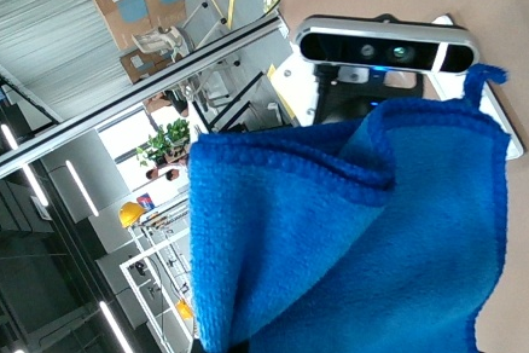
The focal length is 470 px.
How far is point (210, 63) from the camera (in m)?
1.283
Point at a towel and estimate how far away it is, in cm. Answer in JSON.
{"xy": [348, 239], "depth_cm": 14.7}
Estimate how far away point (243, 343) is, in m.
0.152
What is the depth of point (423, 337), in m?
0.167
